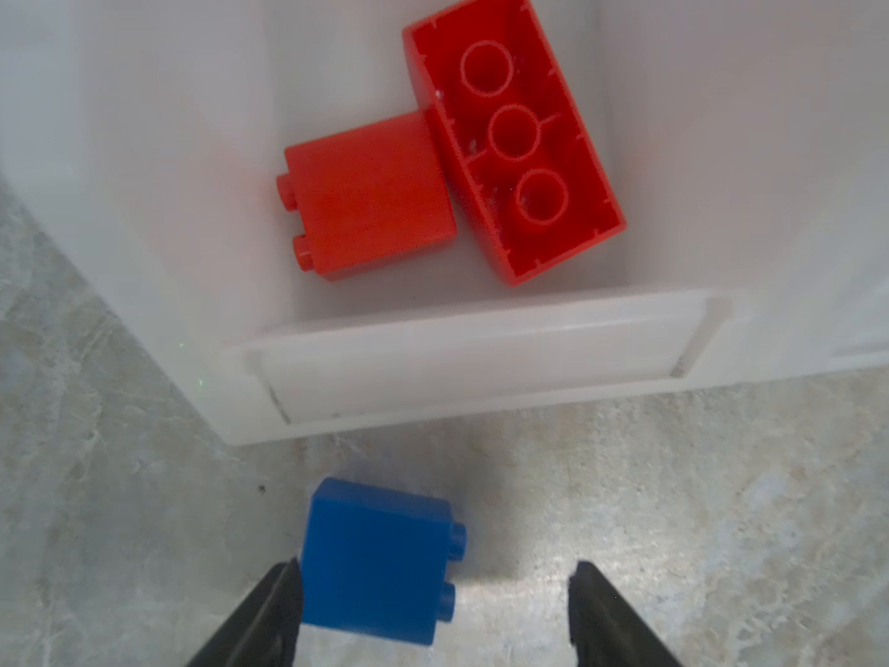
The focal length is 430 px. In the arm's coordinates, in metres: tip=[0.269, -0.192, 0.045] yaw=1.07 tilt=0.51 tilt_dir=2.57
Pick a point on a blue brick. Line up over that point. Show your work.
Blue brick: pixel (378, 567)
Going straight down, the gripper lands at: (434, 545)
Gap right in the image ≈ -0.015 m
Gap up in the image ≈ -0.005 m
Image right, in the arm's axes = (cos(yaw), sin(yaw)) = (cos(1.07), sin(1.07)) = (0.480, 0.877)
Image up, in the arm's axes = (-sin(yaw), cos(yaw)) = (-0.877, 0.480)
Move = gap right * image right + gap up * image up = -0.015 * (0.480, 0.877) + (-0.005) * (-0.877, 0.480) = (-0.003, -0.016) m
New position = tip + move = (0.269, -0.192) + (-0.003, -0.016) = (0.266, -0.208) m
Distance to move = sqrt((-0.003)^2 + (-0.016)^2) = 0.016 m
Already lined up (within 0.02 m)? 0.016 < 0.02, so yes
